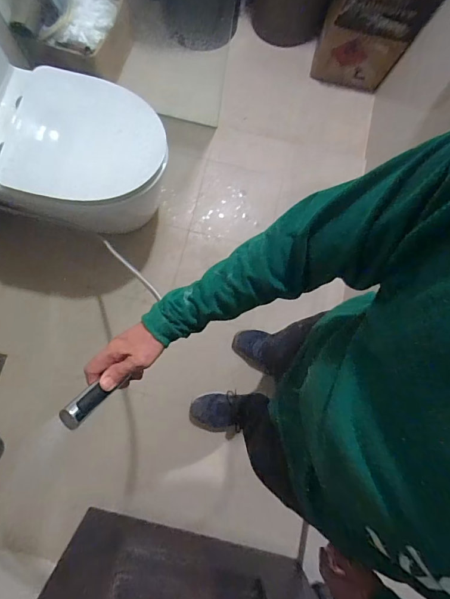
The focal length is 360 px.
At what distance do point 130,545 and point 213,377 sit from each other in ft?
1.832

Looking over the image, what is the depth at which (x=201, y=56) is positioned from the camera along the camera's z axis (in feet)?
4.671

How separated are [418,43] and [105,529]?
1982 millimetres

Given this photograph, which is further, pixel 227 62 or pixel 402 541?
pixel 227 62

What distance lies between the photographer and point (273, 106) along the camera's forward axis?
1511 millimetres

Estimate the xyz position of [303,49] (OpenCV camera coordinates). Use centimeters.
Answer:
(34.7, -113.8, 153.2)

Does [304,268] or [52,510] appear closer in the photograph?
[304,268]

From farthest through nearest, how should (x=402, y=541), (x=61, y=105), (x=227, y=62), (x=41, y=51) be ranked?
(x=227, y=62), (x=41, y=51), (x=61, y=105), (x=402, y=541)

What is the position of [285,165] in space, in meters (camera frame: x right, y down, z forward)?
(0.244, -0.578, 1.488)

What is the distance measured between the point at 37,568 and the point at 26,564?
1.34 inches

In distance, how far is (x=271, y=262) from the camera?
1.461 ft

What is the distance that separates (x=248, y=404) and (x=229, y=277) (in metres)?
0.887

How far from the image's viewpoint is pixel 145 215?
131.1 cm

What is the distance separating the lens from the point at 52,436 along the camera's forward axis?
4.071 ft

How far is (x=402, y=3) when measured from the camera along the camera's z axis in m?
1.165

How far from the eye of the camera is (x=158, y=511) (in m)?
1.259

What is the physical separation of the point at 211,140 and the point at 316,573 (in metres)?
1.591

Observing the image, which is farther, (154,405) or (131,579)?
(154,405)

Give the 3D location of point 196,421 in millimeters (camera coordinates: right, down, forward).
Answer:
(-108, 393, 1290)

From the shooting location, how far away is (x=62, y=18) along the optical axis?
3.437ft

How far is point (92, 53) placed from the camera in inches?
44.83

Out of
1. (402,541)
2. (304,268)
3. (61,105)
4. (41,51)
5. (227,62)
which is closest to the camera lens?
(402,541)

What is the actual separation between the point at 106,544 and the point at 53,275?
0.841 m
